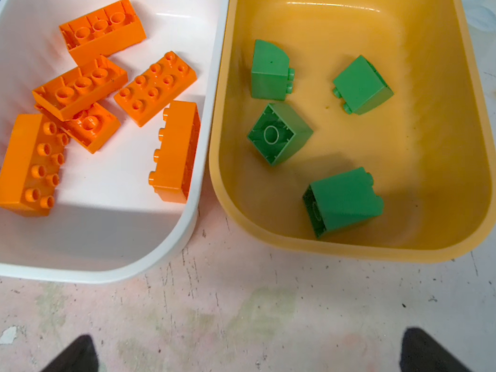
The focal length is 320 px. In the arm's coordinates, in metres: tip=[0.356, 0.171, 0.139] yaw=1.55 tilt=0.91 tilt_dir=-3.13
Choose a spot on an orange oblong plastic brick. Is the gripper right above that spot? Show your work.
Orange oblong plastic brick: pixel (170, 75)
Spot straight below the gripper: (249, 334)
Offset right in the image ≈ -0.063 m
Offset up in the image ≈ 0.179 m
Image right, in the arm's axes = (cos(yaw), sin(yaw)) = (cos(1.55), sin(1.55)) = (0.021, 1.000)
Image up, in the arm's axes = (-sin(yaw), cos(yaw)) = (-1.000, 0.021)
Move = offset right × image right + offset up × image up = -0.063 × (0.021, 1.000) + 0.179 × (-1.000, 0.021) = (-0.180, -0.059) m
New position = tip + move = (0.356, 0.171) + (-0.180, -0.059) = (0.176, 0.112) m
Distance to move = √((-0.180)² + (-0.059)²) = 0.189 m
Lined up (within 0.02 m)? 0.189 ≥ 0.02, so no
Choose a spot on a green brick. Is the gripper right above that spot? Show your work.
Green brick: pixel (359, 84)
Spot straight below the gripper: (249, 334)
Offset right in the image ≈ 0.089 m
Offset up in the image ≈ 0.164 m
Image right, in the arm's axes = (cos(yaw), sin(yaw)) = (cos(1.55), sin(1.55)) = (0.021, 1.000)
Image up, in the arm's axes = (-sin(yaw), cos(yaw)) = (-1.000, 0.021)
Move = offset right × image right + offset up × image up = 0.089 × (0.021, 1.000) + 0.164 × (-1.000, 0.021) = (-0.162, 0.092) m
New position = tip + move = (0.356, 0.171) + (-0.162, 0.092) = (0.194, 0.263) m
Distance to move = √((-0.162)² + 0.092²) = 0.186 m
Lined up (within 0.02 m)? 0.186 ≥ 0.02, so no
